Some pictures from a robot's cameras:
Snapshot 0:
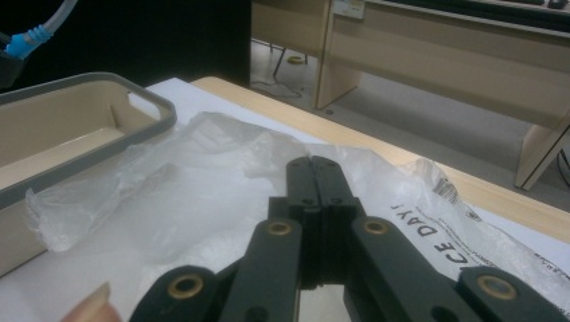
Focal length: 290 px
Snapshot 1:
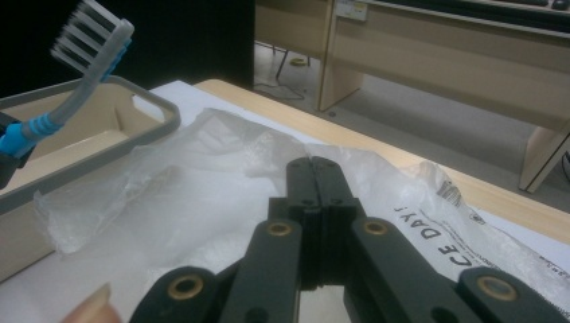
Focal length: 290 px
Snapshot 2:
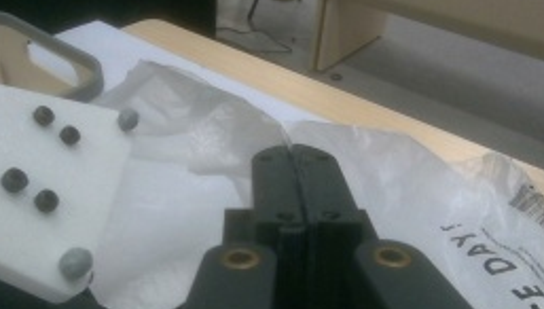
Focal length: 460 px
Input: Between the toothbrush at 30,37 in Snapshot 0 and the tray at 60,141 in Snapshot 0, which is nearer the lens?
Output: The toothbrush.
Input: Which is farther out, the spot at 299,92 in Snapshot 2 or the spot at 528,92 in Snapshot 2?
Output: The spot at 528,92 in Snapshot 2.
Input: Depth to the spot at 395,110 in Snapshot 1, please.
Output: 2.083 m.
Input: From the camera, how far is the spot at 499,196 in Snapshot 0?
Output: 0.425 m.
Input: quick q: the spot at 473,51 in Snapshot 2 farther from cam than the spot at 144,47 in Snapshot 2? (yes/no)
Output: Yes.
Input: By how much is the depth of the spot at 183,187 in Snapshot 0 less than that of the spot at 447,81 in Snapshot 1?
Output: 1.067 m.
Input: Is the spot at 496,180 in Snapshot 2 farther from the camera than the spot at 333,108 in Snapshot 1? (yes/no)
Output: No.
